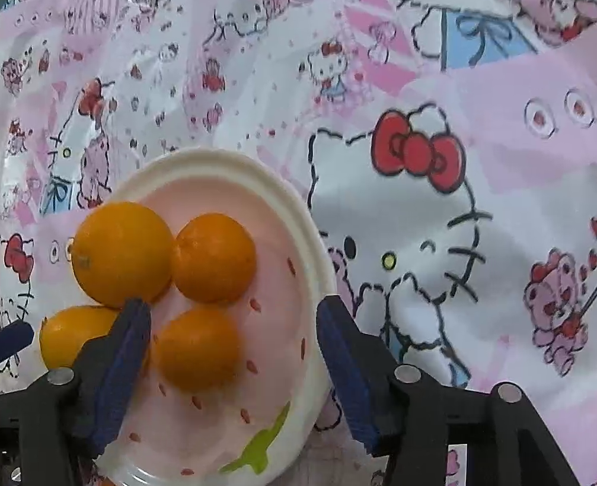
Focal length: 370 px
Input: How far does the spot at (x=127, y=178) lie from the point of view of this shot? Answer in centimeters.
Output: About 20.9 centimeters from the camera.
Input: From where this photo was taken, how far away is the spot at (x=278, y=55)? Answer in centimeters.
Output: 19.3 centimeters or so.
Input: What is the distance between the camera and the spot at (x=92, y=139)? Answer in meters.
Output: Depth: 0.252 meters.
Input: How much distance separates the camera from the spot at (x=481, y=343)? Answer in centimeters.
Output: Estimated at 12.5 centimeters.
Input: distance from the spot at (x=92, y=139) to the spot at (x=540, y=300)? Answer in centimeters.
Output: Estimated: 31.0 centimeters.
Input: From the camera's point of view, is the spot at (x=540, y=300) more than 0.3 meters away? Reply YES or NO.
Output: NO
